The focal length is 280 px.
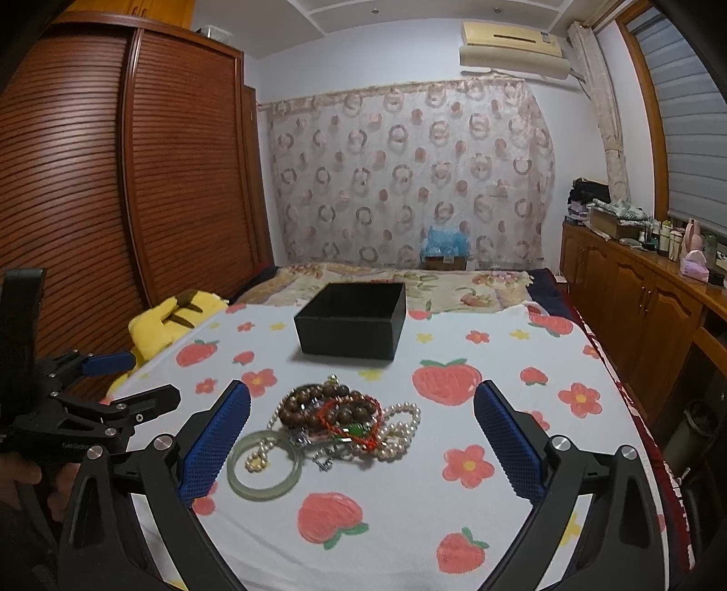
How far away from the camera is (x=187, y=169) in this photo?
2.948 ft

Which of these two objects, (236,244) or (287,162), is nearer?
(236,244)

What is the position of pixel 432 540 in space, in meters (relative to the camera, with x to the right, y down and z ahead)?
(0.049, 0.162, 0.139)

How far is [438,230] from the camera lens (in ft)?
6.856

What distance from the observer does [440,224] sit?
2.074m

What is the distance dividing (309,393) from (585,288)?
6.450 feet

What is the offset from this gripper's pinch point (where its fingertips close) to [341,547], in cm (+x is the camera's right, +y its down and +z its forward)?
(-1.6, 13.1, 1.2)

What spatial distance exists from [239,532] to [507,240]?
7.399 ft

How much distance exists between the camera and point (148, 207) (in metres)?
0.750

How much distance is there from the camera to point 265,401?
293mm

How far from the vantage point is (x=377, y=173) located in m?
2.010

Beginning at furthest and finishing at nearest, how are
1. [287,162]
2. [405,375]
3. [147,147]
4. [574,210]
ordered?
[287,162] > [574,210] > [147,147] > [405,375]

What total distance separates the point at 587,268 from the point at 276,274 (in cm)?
196.2

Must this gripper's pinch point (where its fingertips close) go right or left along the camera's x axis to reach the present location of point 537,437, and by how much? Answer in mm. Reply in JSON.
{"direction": "right", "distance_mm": 53}

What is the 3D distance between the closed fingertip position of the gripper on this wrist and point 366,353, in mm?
221

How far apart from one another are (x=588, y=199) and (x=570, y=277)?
0.624 meters

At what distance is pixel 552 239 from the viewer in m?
1.826

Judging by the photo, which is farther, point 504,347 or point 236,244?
point 236,244

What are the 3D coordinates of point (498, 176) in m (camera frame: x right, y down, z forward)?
(1.025, -0.979, 1.759)

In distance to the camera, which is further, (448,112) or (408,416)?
(448,112)

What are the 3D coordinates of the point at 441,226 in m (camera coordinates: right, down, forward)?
(0.622, -0.630, 2.075)

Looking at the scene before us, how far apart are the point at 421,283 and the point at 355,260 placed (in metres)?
1.100

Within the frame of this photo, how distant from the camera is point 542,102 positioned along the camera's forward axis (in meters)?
1.384

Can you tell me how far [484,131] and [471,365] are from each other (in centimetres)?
206.8

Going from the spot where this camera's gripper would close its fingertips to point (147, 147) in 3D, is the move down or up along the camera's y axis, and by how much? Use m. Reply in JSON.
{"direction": "up", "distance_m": 0.622}

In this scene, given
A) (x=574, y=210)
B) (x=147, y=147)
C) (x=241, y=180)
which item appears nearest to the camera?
(x=147, y=147)

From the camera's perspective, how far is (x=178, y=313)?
2.320 feet
